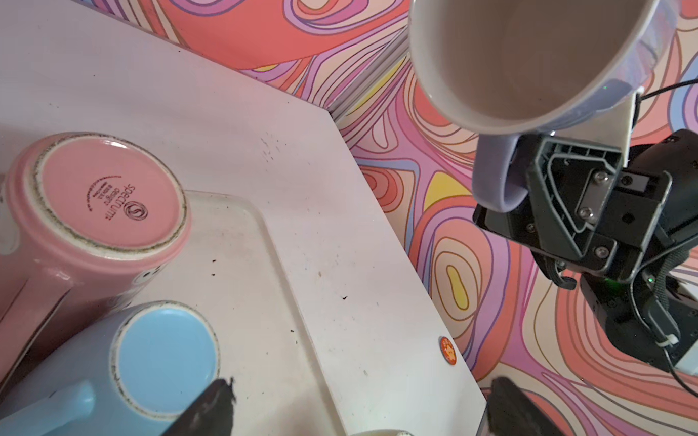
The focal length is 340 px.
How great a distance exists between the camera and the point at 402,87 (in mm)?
817

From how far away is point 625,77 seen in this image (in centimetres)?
10.3

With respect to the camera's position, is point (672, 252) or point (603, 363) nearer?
point (672, 252)

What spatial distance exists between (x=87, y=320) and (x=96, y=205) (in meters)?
0.067

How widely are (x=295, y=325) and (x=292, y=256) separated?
93mm

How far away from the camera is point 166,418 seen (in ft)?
0.543

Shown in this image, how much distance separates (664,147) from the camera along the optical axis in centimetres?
24.0

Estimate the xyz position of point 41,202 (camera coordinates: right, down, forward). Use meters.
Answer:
(-0.142, -0.007, 0.162)

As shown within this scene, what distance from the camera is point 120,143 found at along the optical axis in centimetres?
20.5

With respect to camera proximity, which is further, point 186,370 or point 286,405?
point 286,405

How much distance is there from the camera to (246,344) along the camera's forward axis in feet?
1.114

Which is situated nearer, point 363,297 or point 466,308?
point 363,297

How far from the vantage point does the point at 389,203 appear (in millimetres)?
843

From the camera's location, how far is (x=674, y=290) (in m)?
0.276

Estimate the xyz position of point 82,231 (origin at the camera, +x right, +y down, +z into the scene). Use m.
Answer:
(-0.128, 0.006, 0.169)

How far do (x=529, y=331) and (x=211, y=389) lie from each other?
734 millimetres

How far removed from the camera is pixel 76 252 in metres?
0.164

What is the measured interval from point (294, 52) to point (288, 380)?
1.912ft

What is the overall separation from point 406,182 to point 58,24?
646 mm

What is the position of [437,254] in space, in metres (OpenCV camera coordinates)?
(0.206, 0.078, 0.778)

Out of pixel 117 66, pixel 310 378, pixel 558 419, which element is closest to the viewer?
pixel 310 378

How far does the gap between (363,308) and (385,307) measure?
0.065m

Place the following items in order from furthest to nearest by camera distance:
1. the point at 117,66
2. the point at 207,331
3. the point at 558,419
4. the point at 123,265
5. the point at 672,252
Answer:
the point at 558,419, the point at 117,66, the point at 672,252, the point at 207,331, the point at 123,265
